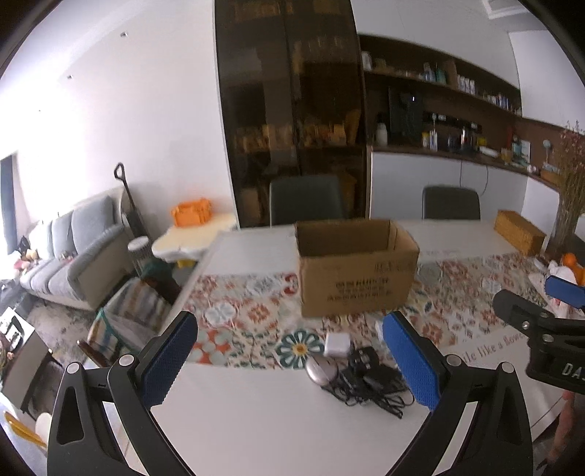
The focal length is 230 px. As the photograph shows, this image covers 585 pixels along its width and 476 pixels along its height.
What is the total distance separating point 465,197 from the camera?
79.5 centimetres

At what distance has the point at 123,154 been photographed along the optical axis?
4.977 ft

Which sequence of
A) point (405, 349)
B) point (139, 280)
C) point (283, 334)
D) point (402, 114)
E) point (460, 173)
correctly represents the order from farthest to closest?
point (402, 114) > point (460, 173) > point (139, 280) > point (283, 334) > point (405, 349)

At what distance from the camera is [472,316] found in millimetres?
373

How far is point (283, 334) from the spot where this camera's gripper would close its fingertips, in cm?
32.3

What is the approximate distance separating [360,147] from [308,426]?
4.438 ft

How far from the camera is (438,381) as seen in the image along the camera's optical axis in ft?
0.180

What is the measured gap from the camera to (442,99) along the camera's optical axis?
1.159 metres

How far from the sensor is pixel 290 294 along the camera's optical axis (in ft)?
1.735

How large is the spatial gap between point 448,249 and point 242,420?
748mm

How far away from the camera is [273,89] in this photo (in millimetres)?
1056

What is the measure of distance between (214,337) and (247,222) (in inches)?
45.26

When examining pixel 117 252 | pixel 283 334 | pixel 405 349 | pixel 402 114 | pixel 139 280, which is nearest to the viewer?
pixel 405 349

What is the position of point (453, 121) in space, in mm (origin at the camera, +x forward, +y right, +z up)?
(1232, 1317, 1031)

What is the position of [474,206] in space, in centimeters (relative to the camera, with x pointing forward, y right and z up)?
(79.6, 88.3, 20.4)

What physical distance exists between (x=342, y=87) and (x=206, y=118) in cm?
102.6

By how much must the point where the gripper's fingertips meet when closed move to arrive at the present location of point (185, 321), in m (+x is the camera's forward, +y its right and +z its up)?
(-0.038, -0.048, 0.001)

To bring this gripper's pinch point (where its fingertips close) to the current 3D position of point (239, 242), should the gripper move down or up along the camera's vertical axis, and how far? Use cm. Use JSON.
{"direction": "up", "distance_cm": 5.6}

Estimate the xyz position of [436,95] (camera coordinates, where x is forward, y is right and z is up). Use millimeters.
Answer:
(1152, 1130, 1189)

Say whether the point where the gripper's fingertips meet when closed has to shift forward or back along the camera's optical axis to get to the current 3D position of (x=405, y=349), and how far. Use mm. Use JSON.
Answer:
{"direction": "back", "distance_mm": 49}

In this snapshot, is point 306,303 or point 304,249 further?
point 304,249

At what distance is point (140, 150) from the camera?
1.518m

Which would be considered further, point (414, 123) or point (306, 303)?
point (414, 123)

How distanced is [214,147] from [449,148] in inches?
69.74

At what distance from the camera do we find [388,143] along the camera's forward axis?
1.245 meters

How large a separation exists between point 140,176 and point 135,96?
30.01 inches

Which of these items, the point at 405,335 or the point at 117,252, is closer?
the point at 405,335
